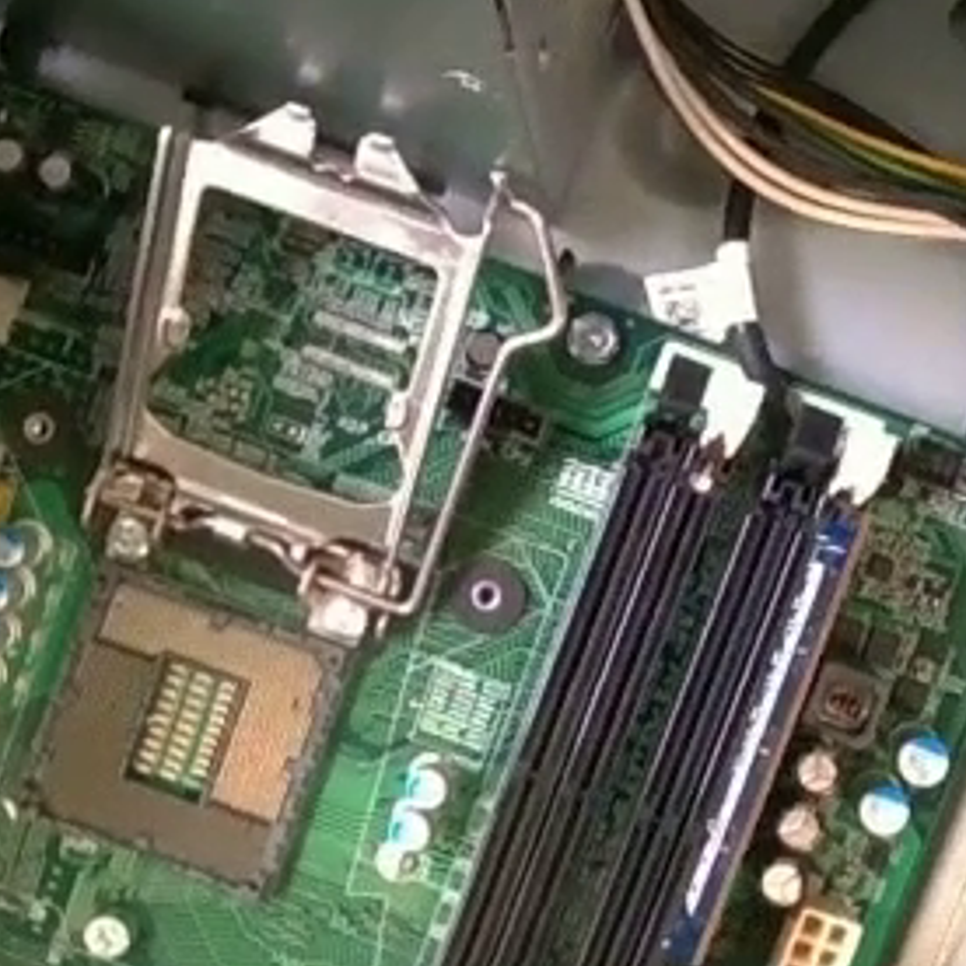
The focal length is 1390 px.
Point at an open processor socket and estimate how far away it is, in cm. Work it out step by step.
Location: (218, 712)
Opposite edges: (63, 690), (308, 773)
Span in pixels = √((308 - 63)² + (773 - 690)²) = 259 px
True span ≈ 4.1 cm
Distance from the camera = focal length × true span / span in pixels = 1390 × 4.1 / 259 = 22.0 cm
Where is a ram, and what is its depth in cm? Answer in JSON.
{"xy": [785, 645], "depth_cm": 19.7}
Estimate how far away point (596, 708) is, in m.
0.215
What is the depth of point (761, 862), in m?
0.217
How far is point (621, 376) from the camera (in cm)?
21.7
